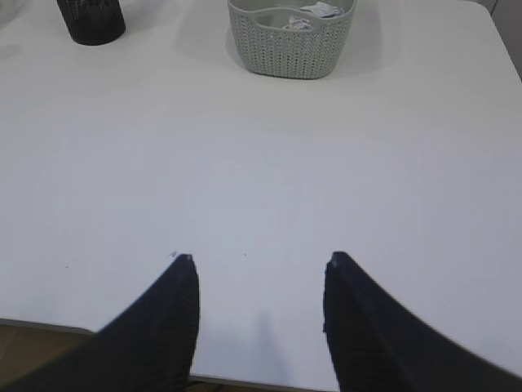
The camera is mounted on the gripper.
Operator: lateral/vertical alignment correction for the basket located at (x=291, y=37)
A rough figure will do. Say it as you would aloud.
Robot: right five centimetres, up three centimetres
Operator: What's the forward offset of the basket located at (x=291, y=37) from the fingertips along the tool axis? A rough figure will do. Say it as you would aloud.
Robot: forty centimetres
